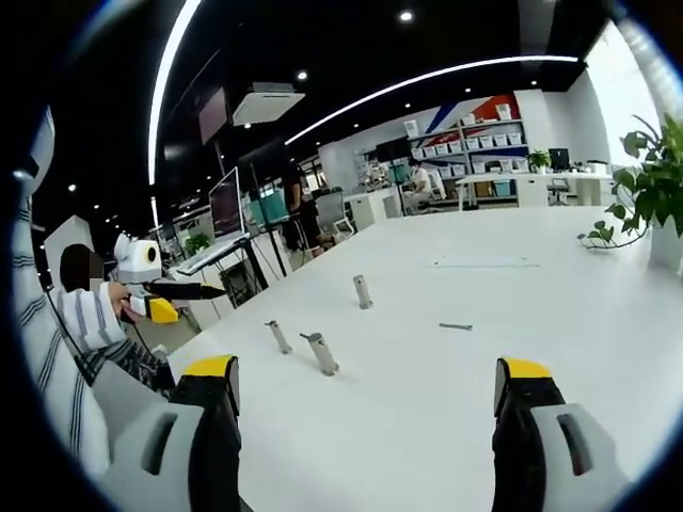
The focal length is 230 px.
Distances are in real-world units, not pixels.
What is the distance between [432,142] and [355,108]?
2026mm

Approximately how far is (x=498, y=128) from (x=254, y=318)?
529.3 centimetres

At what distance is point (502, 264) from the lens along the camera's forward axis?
434mm

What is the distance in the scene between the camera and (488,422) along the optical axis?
153mm

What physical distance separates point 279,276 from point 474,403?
87.26 inches

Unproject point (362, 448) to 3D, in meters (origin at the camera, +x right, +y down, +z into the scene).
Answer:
(0.006, 0.189, 0.171)

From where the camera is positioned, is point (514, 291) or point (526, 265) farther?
point (526, 265)

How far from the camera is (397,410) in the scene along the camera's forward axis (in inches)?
8.23

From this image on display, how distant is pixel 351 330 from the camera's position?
1.252ft

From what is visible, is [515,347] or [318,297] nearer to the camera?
[515,347]

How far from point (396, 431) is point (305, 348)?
0.221 m

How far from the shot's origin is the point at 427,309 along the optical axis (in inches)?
14.82

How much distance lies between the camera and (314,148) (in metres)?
5.976

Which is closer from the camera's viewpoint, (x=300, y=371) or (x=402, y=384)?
(x=402, y=384)

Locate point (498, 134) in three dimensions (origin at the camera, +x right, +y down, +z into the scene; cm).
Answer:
(292.7, -260.9, 344.6)

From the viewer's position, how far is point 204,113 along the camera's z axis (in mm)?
493

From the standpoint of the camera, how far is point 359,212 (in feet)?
12.161
